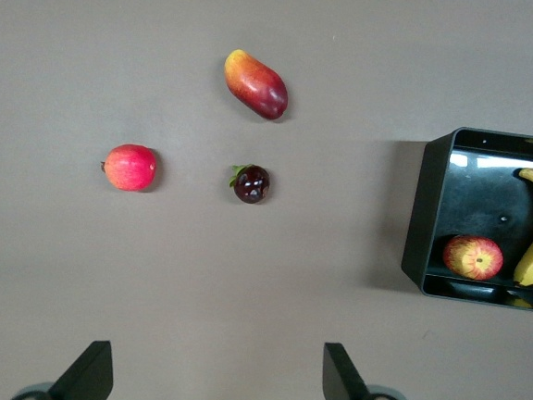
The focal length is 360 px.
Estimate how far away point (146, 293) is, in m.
0.651
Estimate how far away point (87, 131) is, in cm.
61.4
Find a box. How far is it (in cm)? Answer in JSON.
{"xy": [422, 221], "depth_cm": 55.0}
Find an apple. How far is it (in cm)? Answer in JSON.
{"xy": [473, 256], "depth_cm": 53.9}
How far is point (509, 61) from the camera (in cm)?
56.1
